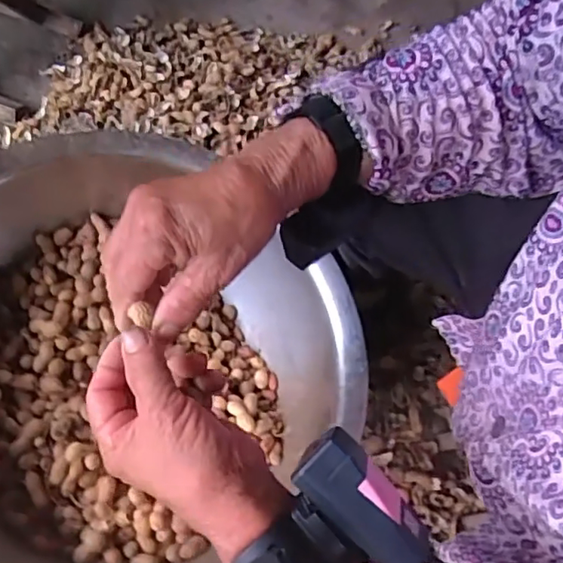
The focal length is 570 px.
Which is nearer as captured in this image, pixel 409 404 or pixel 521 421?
pixel 521 421

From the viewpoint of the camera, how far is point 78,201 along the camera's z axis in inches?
24.18

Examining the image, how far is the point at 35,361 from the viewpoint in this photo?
0.57 meters

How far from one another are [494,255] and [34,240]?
0.47 metres

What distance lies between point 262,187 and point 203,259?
5.0 cm

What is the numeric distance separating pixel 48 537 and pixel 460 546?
0.35 meters

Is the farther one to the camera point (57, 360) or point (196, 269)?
point (57, 360)

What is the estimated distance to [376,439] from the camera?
69.6cm

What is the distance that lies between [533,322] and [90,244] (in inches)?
17.94

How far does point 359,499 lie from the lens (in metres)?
0.27

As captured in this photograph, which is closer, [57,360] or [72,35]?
[57,360]

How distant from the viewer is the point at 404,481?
0.69 metres

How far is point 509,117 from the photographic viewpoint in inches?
14.47

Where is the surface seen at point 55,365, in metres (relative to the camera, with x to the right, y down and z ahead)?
(-0.240, 0.089, 0.571)

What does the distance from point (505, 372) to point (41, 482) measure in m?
0.41

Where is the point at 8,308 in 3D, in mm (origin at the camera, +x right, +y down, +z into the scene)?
(-304, 30, 593)

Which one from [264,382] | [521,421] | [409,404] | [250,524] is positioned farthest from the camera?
[409,404]

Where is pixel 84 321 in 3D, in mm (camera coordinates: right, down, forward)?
(-221, 45, 606)

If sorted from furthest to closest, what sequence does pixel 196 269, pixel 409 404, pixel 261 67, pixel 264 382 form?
pixel 261 67 → pixel 409 404 → pixel 264 382 → pixel 196 269

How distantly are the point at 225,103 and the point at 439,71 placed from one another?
1.593 feet

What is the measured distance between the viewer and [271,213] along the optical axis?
12.44 inches

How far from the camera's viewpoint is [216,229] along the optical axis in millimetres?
302

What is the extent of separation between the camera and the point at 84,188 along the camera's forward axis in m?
0.60
